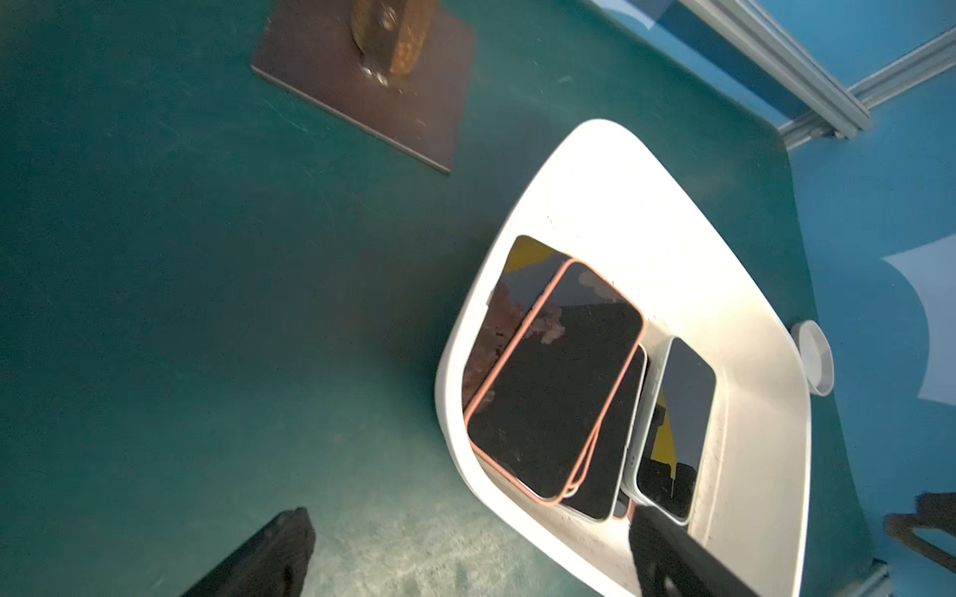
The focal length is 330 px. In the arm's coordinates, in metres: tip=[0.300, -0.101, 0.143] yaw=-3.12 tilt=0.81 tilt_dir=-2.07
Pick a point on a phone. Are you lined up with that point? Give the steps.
Phone: at (536, 409)
Spot straight below the gripper: (373, 450)
Gap right in the picture ≈ 0.090 m
Gap up in the picture ≈ 0.023 m
Picture right, in the arm's axes = (cos(yaw), sin(yaw)) = (cos(-3.12), sin(-3.12)) = (-1.000, -0.022)
Picture up, in the arm's axes = (-sin(yaw), cos(yaw)) = (0.022, -1.000)
Move = gap right × picture right + gap up × picture up = 0.090 × (-1.000, -0.022) + 0.023 × (0.022, -1.000) = (-0.089, -0.025) m
Target = tip + move = (0.300, -0.101) + (-0.089, -0.025) = (0.211, -0.126) m
Distance to move = √((-0.089)² + (-0.025)²) = 0.092 m
Lined up (within 0.02 m)? 0.092 ≥ 0.02, so no
